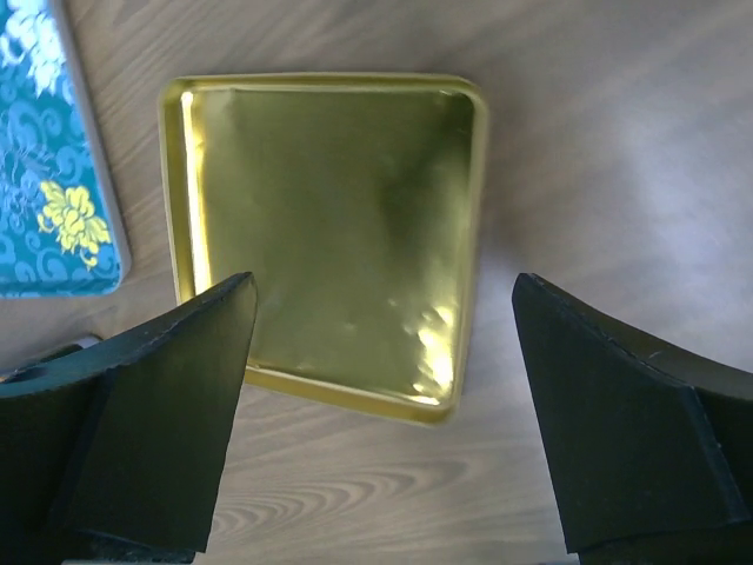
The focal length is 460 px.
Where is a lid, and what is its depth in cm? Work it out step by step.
Pixel: (342, 225)
Endpoints: (319, 400), (324, 73)
Size in pixels = √((324 - 319)² + (400 - 73)²) = 327 px
Physical size ≈ 18.0 cm
Depth = focal length × physical size / size in pixels = 460 × 18.0 / 327 = 25.3 cm
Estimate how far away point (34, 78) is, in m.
0.284
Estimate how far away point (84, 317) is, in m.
0.334
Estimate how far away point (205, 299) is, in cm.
11.9
